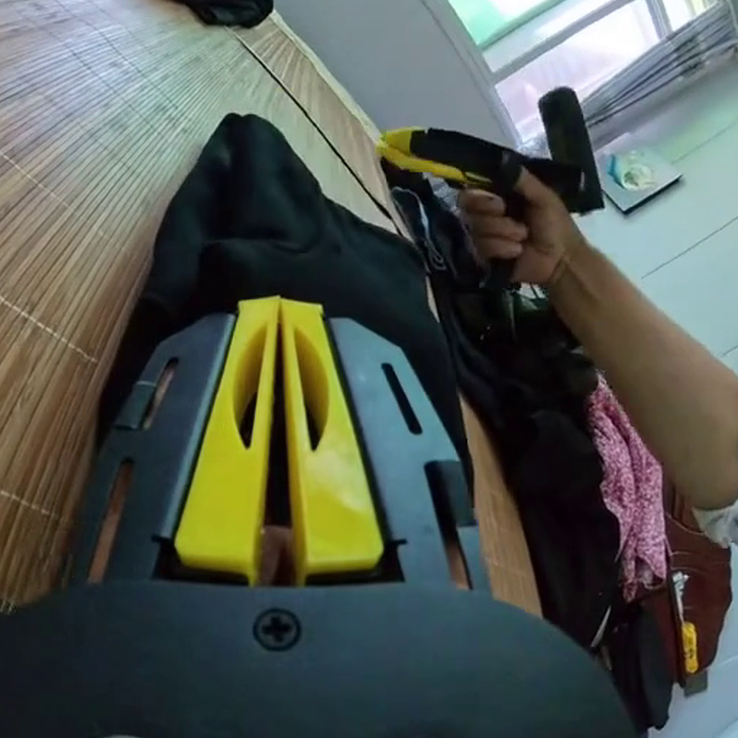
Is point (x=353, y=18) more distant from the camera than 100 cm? Yes.
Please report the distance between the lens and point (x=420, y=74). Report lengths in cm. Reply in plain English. The estimated depth of point (x=420, y=74) from the camera is 198.7 cm.
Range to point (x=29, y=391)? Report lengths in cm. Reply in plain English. The depth of point (x=29, y=391) is 12.1 cm.
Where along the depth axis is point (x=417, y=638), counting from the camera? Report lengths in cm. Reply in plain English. In this image, the depth of point (x=417, y=638) is roughly 5.2 cm.
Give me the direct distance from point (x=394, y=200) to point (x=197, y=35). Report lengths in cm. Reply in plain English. Point (x=394, y=200) and point (x=197, y=35) sit about 64.3 cm from each other.
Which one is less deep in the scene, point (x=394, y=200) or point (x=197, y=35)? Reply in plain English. Between point (x=394, y=200) and point (x=197, y=35), the lens is nearest to point (x=197, y=35).
